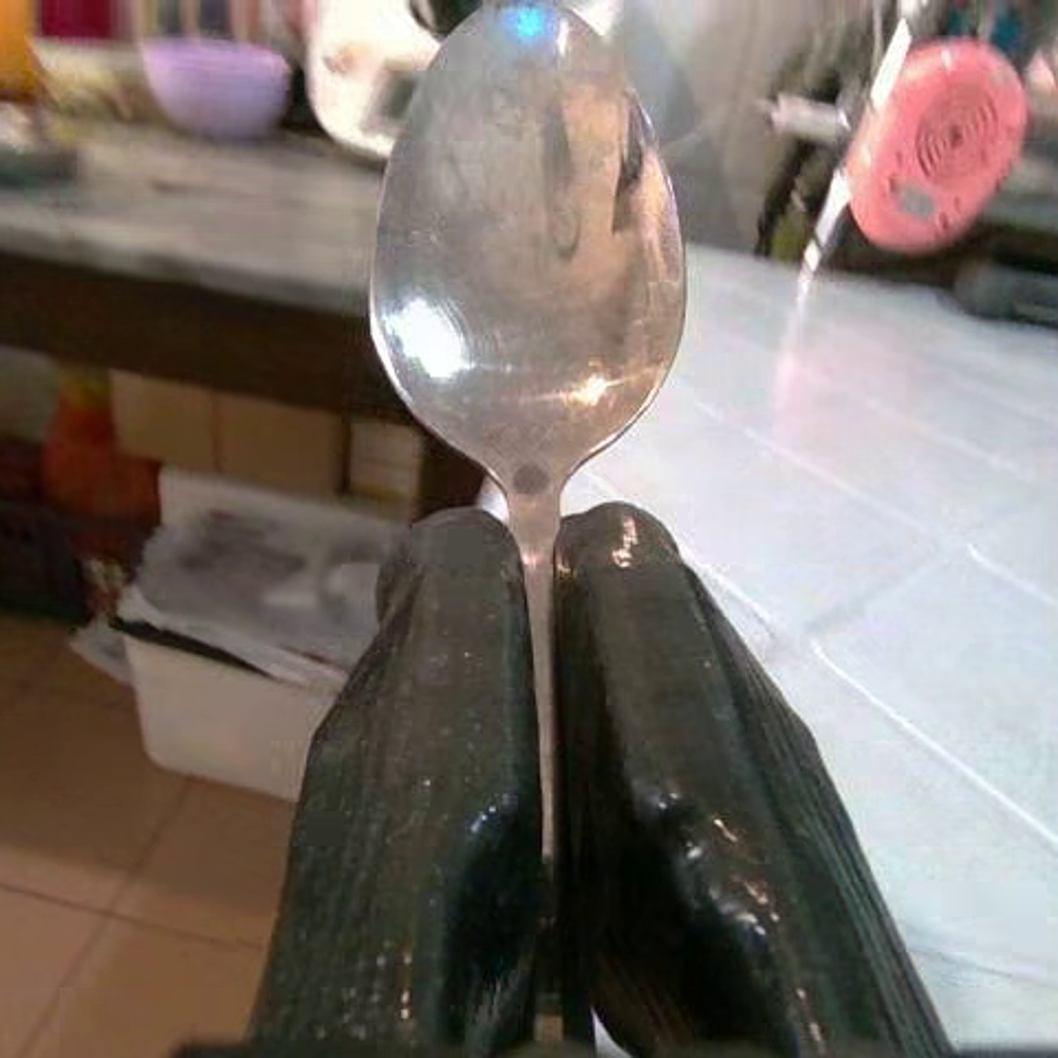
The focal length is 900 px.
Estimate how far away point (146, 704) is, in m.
1.045
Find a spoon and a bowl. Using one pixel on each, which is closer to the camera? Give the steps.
Spoon: pixel (530, 243), depth ~ 11.8 cm
Bowl: pixel (221, 89), depth ~ 87.6 cm
Comparison: 11.8 < 87.6
Closer to the camera: spoon
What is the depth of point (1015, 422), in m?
0.483
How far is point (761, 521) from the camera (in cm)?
32.6
